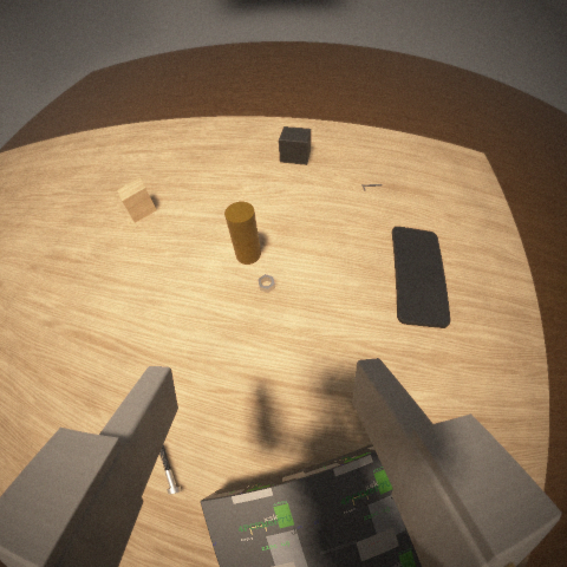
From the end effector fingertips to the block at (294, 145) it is 0.440 meters.
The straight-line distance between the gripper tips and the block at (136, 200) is 0.403 meters.
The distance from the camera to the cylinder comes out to 0.335 meters.
